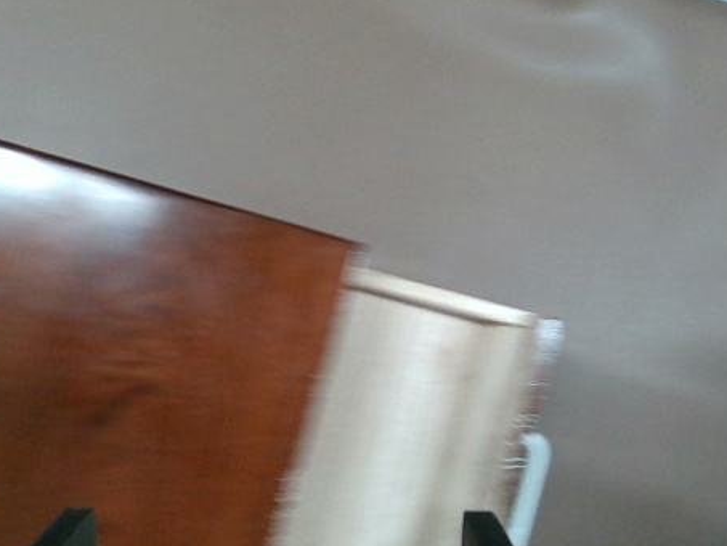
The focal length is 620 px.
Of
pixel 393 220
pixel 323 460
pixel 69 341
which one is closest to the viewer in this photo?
pixel 69 341

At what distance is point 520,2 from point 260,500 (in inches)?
20.09

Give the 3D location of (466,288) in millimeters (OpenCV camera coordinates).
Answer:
(96, 15, 595)

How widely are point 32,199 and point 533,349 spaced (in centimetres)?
32.9

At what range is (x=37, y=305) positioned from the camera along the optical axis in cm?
35.1

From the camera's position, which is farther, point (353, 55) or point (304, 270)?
point (353, 55)

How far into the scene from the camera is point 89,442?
1.150ft

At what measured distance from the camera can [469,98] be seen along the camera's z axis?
60.3 cm

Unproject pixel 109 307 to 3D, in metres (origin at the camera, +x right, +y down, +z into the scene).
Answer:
(-0.149, 0.020, 0.355)

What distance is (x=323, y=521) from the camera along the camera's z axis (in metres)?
0.48

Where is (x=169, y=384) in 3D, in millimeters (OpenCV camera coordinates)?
(-115, 66, 357)

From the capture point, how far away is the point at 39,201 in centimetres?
35.4

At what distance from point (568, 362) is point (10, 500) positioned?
0.48 meters

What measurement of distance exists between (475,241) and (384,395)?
0.625ft

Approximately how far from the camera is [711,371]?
0.61 m

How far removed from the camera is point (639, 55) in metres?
0.62

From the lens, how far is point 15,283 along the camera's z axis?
0.35 meters

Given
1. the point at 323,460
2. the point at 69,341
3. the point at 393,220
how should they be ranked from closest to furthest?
1. the point at 69,341
2. the point at 323,460
3. the point at 393,220

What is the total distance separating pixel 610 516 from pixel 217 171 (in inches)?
19.55

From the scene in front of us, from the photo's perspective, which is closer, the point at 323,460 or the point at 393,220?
the point at 323,460

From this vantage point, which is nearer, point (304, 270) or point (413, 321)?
point (304, 270)

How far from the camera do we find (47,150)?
0.56 meters

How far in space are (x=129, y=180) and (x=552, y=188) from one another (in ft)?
1.32
